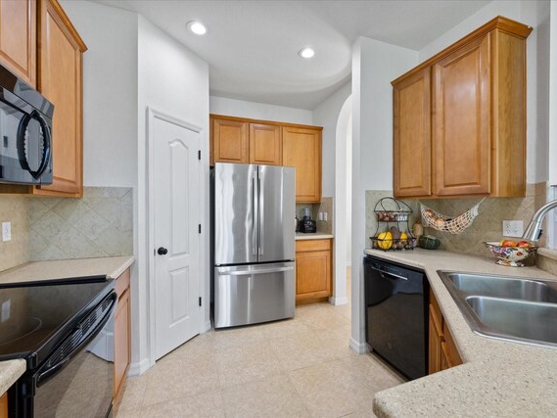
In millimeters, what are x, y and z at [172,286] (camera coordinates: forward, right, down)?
(2284, -926, 677)

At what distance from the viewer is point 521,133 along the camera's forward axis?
1696 millimetres

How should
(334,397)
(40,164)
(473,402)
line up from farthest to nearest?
(334,397), (40,164), (473,402)

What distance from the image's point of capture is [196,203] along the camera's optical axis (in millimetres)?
2533

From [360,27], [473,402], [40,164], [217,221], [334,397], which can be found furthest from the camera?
[217,221]

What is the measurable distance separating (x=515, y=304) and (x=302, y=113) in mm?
3590

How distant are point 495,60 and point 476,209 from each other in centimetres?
97

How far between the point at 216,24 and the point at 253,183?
143 centimetres

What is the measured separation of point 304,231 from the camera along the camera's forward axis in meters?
3.79

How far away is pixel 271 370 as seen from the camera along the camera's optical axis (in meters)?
2.04

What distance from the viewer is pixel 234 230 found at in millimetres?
2741

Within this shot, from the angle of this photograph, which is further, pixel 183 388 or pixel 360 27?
pixel 360 27

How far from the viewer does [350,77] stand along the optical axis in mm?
3085

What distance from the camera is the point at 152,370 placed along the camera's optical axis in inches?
79.8

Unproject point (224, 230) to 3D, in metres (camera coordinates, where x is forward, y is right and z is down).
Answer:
(2.71, -0.56, 0.22)

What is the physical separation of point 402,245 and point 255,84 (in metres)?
2.50

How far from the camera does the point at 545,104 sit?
5.21ft

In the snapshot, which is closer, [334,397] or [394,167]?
[334,397]

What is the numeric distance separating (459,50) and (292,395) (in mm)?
2648

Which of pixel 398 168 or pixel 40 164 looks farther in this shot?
pixel 398 168

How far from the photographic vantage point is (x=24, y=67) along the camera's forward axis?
4.19 feet

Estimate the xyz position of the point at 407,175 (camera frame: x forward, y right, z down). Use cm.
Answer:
(223, 111, -29)

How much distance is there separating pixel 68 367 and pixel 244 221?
6.38 ft
